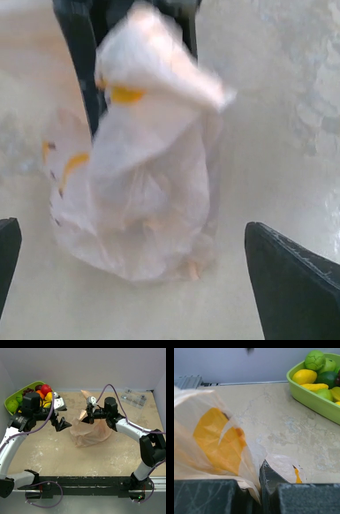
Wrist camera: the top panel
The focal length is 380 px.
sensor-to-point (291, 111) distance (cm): 51.5
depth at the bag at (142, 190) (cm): 25.0
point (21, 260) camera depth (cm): 46.1
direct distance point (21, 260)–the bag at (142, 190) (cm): 28.6
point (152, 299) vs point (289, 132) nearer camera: point (152, 299)
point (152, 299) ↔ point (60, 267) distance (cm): 11.9
